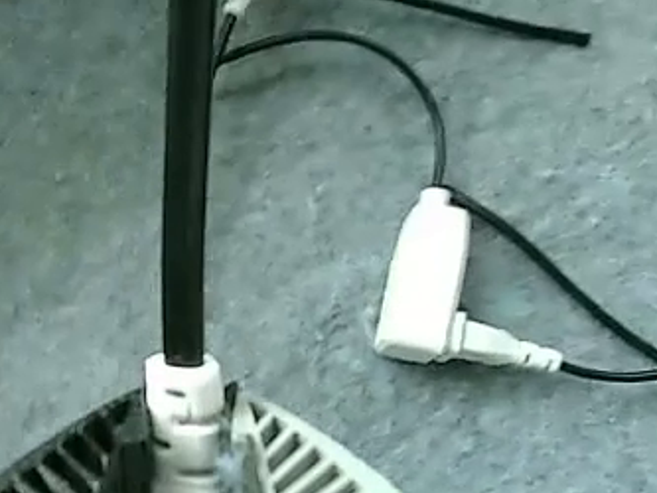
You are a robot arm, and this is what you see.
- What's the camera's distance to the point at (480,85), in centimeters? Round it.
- 33 cm
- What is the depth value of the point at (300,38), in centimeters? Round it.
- 34 cm
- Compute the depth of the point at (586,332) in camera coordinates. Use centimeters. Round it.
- 32 cm
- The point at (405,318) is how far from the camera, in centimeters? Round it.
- 29 cm
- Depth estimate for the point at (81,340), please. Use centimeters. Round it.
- 32 cm
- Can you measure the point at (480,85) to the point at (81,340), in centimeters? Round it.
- 17 cm
